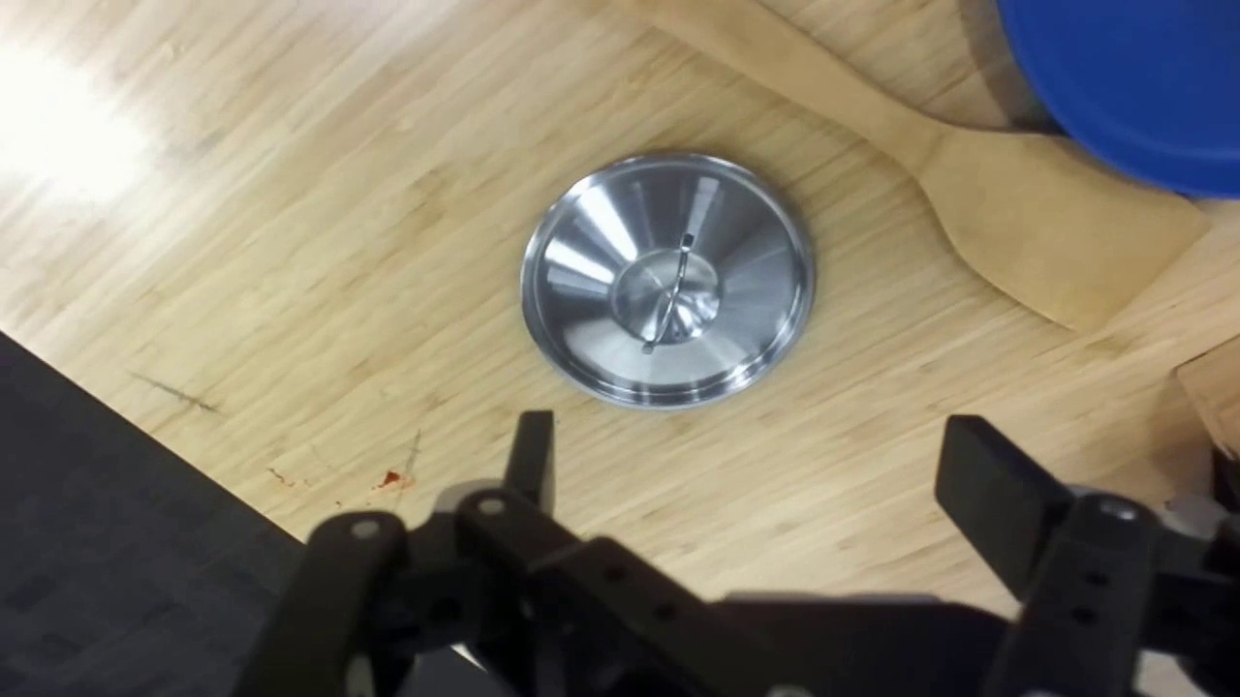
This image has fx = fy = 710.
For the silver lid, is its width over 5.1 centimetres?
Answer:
yes
